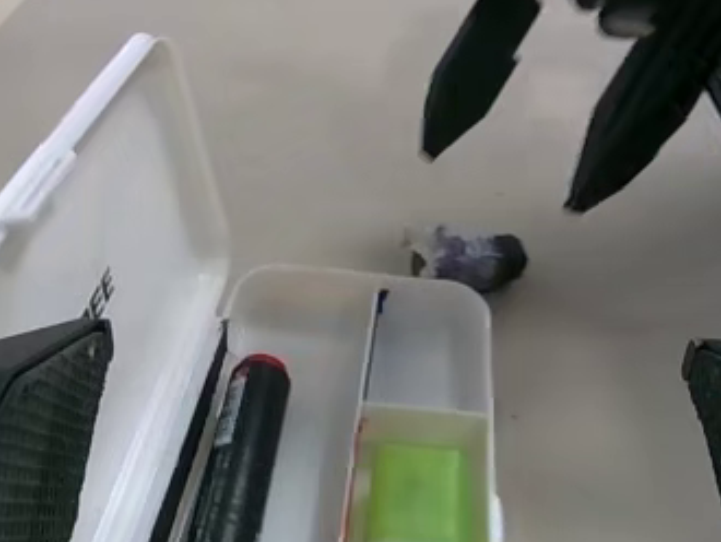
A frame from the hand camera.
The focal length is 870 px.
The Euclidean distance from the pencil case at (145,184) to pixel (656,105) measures 6.0 in.
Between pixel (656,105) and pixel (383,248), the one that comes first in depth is pixel (656,105).
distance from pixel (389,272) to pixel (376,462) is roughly 3.7 in
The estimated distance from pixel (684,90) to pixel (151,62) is 6.1 in.
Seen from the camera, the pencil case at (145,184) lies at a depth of 9.1 in.
